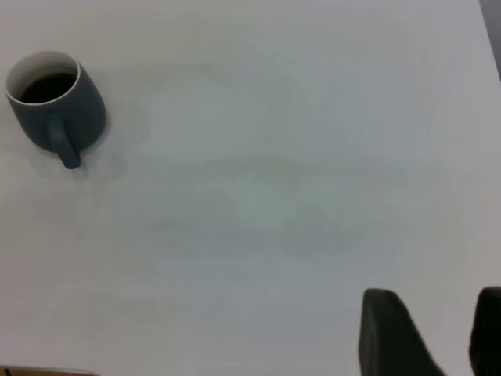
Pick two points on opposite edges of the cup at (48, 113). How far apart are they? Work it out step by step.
Physical size ≈ 9.1 cm
Edge pixels: (23, 130), (94, 85)
Size in the image = √((94 − 23)² + (130 − 85)²) = 84 px
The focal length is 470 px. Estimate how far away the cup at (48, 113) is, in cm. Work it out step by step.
Depth = focal length × physical size / size in the image = 470 × 9.1 / 84 = 50.9 cm
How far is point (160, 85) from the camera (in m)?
0.615
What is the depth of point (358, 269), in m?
0.495
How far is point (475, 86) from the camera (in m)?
0.627
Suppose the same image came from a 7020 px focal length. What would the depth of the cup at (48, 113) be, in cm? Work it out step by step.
Depth = focal length × physical size / size in the image = 7020 × 9.1 / 84 = 760.5 cm
